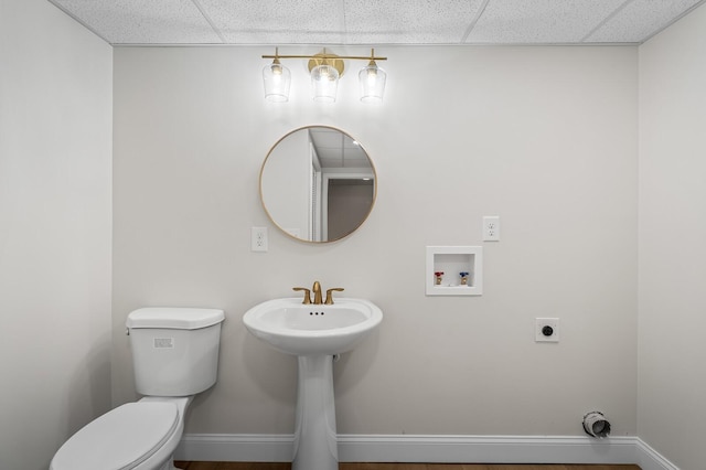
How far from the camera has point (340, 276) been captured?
5.99 ft

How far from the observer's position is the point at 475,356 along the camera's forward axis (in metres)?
1.83

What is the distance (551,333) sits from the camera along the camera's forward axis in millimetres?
1810

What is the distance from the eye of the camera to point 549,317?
1.81 meters

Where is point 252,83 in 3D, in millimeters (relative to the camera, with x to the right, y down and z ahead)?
(-510, -767, 1815)

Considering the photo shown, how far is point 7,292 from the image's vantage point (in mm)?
1329

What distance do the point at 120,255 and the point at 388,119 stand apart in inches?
60.3

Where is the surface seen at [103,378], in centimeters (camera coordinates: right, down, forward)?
(-124, 71, 178)

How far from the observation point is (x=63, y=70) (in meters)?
1.56

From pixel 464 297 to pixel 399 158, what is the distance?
78cm

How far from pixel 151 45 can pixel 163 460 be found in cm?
186

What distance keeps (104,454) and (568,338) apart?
79.4 inches

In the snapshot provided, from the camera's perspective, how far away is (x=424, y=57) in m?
1.80

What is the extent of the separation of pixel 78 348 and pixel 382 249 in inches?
58.5

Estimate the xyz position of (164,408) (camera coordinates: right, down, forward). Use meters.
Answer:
(-0.76, 0.71, 1.46)

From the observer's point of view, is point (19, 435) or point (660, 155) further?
point (660, 155)

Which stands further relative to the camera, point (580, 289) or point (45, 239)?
point (580, 289)

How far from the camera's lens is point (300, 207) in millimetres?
1802

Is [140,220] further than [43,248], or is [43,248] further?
[140,220]

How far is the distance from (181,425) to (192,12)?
1732mm

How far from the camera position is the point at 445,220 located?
1.82m
